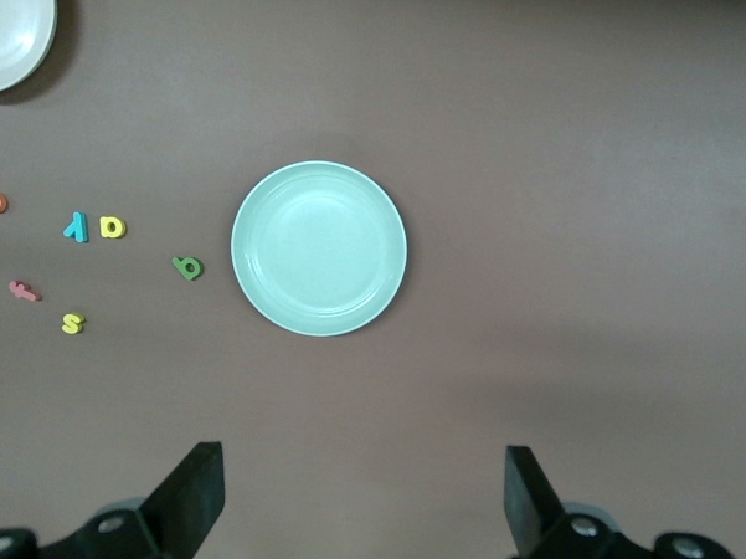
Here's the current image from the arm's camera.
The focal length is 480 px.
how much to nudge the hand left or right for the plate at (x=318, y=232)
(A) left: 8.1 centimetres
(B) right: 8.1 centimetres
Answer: (A) left: 8.1 centimetres
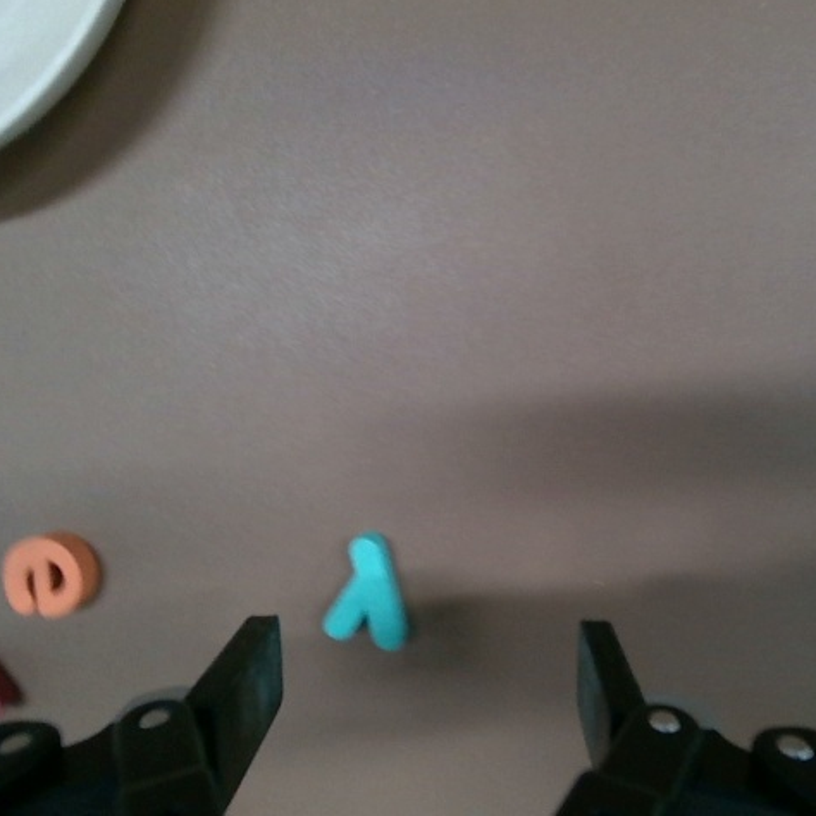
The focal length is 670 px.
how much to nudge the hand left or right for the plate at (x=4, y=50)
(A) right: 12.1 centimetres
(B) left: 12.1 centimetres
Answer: (B) left: 12.1 centimetres
